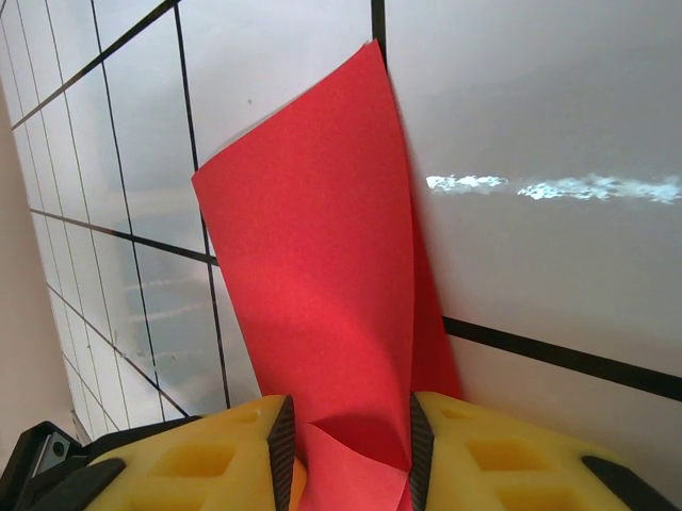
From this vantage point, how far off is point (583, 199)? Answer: 69mm or so.
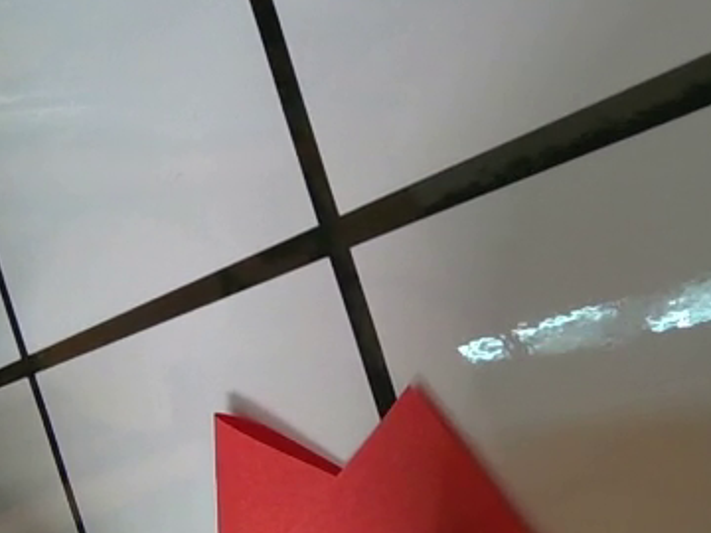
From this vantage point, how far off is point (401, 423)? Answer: 92mm or so.
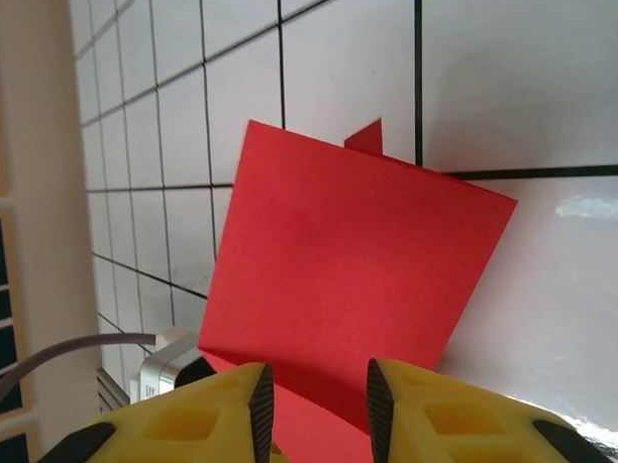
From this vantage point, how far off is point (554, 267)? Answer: 149mm or so.
